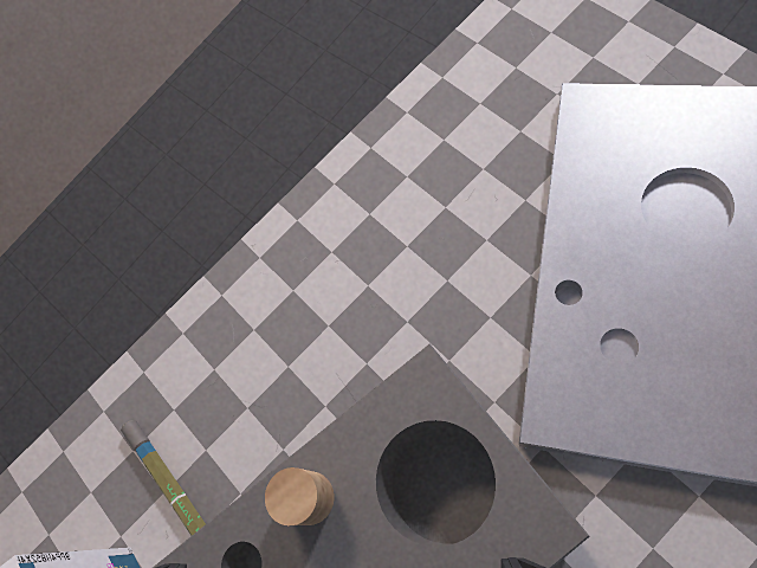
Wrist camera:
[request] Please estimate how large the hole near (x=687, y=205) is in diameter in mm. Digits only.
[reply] 35
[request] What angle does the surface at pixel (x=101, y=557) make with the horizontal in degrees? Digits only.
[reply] 90
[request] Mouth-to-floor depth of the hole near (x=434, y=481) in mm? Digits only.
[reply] 24
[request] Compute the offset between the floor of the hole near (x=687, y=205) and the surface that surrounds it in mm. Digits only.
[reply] 5
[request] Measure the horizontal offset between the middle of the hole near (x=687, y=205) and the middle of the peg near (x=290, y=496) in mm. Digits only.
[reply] 176
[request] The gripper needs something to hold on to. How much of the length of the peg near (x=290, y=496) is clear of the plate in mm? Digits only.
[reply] 16
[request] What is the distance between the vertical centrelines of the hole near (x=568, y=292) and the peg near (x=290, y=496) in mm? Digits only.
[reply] 116
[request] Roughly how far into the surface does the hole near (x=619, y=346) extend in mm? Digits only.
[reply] 3
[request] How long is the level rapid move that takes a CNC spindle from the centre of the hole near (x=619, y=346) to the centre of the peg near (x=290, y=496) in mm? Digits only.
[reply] 116
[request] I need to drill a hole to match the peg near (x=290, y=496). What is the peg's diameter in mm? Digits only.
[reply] 15
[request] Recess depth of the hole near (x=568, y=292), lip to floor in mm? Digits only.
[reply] 8
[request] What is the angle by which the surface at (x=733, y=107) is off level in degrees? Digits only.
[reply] 0
